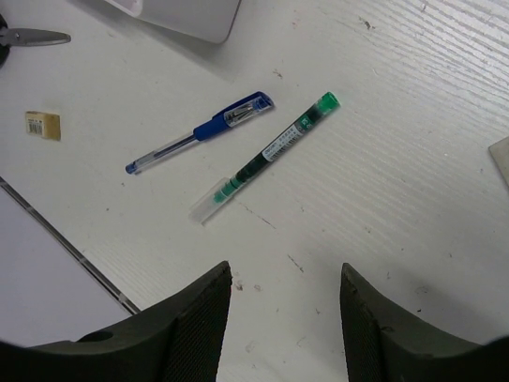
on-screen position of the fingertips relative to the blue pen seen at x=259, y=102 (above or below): below
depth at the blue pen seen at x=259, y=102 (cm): 23.7
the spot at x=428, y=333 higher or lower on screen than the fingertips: lower
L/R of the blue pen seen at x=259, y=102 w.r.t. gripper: left
